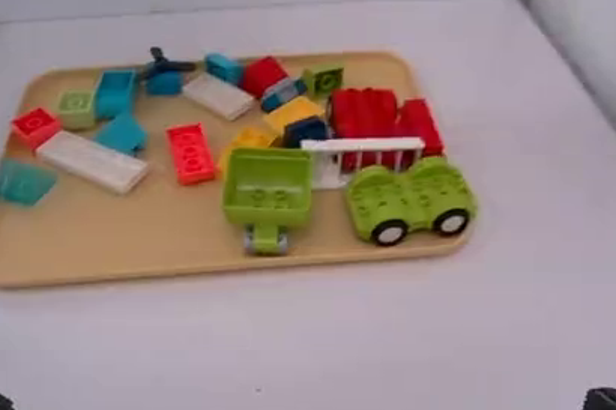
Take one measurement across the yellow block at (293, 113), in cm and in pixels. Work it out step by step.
True size ≈ 5.0 cm
Endpoints: (268, 124), (318, 104)
Size in pixels = √((318 − 268)² + (124 − 104)²) = 54 px
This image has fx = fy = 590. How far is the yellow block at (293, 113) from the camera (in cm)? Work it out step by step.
Depth = focal length × true size ÷ size in pixels = 590 × 5.0 ÷ 54 = 54.6 cm
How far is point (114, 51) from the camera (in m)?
0.641
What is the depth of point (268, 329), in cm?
40.2
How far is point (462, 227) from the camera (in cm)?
44.8
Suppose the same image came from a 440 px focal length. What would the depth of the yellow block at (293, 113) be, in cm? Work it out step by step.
Depth = focal length × true size ÷ size in pixels = 440 × 5.0 ÷ 54 = 40.7 cm
